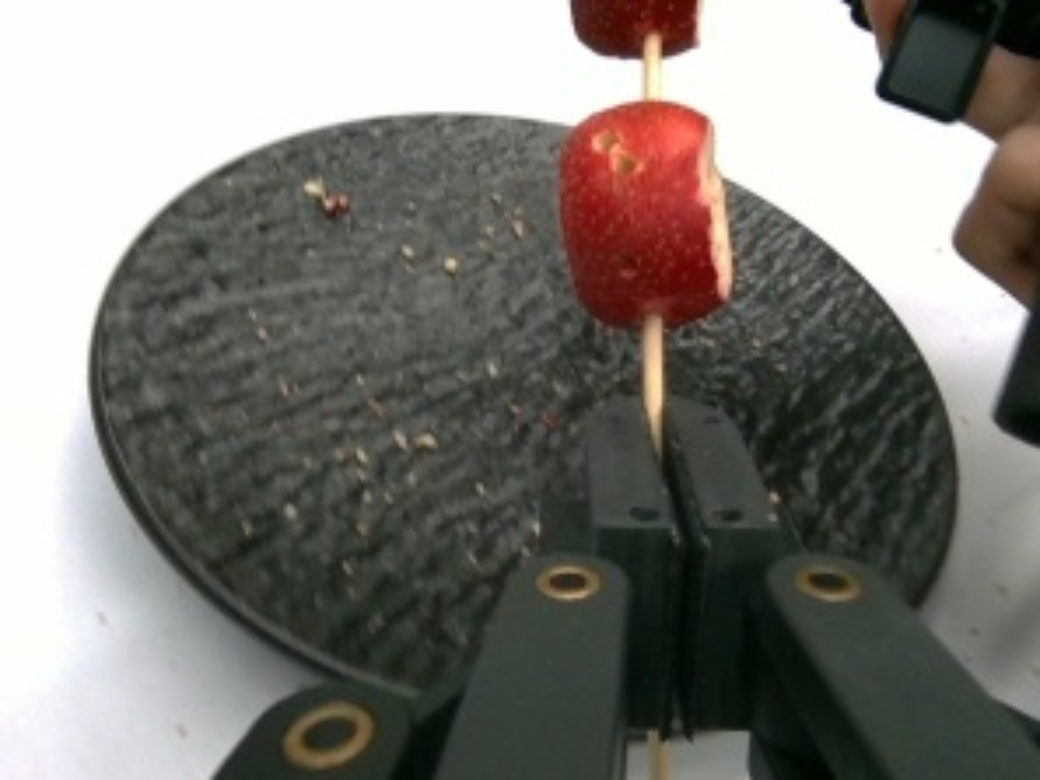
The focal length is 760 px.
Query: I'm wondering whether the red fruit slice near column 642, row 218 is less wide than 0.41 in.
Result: nope
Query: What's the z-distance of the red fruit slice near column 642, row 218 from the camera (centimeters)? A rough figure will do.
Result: 9 cm
